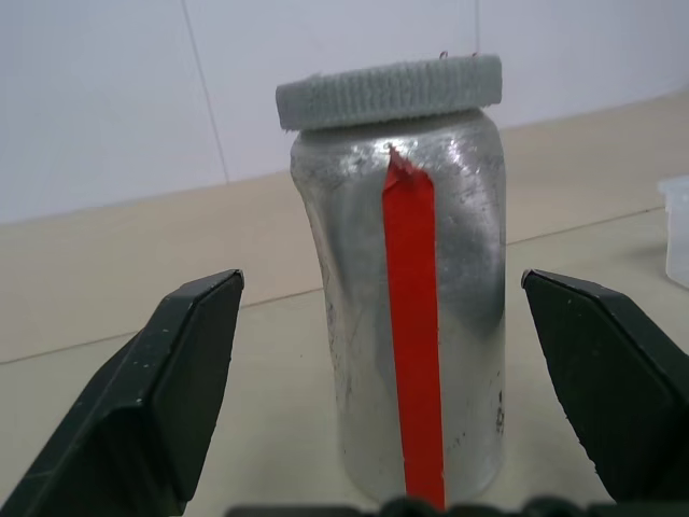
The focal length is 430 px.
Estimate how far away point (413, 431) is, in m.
0.096
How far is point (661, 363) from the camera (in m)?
0.061
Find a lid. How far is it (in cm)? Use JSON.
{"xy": [389, 92], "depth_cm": 7.7}
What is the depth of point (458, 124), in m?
0.081
